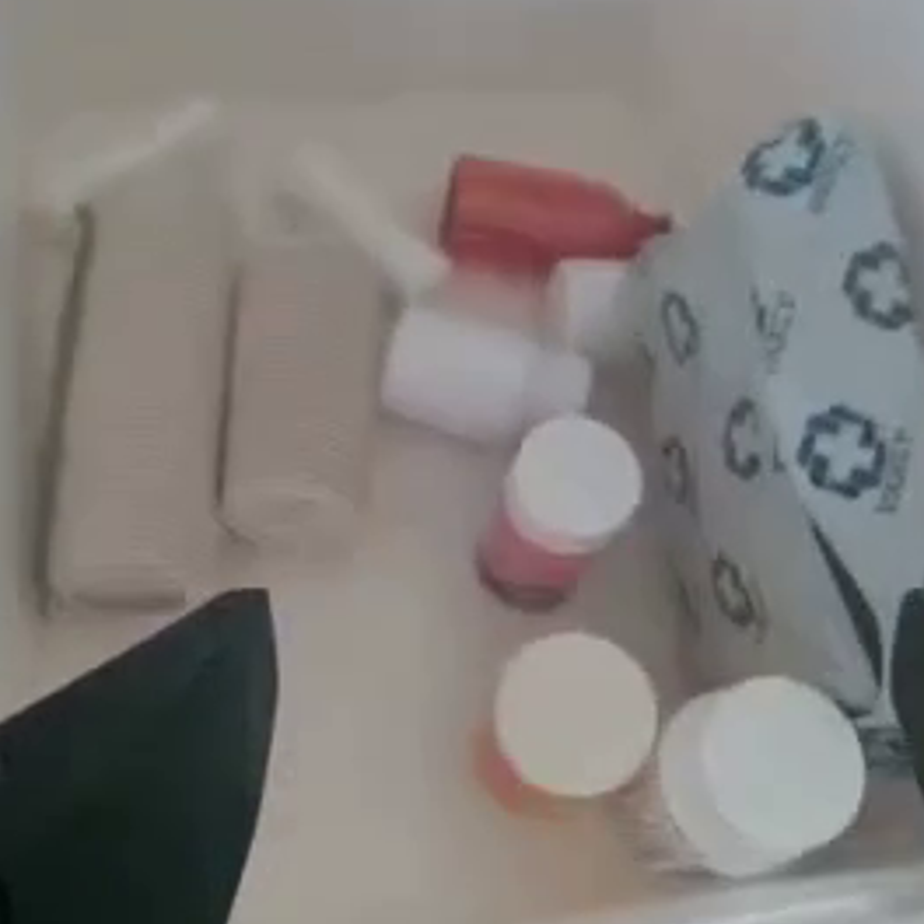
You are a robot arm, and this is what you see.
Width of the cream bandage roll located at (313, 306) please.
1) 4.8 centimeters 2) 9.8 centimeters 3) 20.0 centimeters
1

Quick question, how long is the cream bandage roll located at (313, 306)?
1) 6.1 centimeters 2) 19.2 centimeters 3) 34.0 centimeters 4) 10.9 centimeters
4

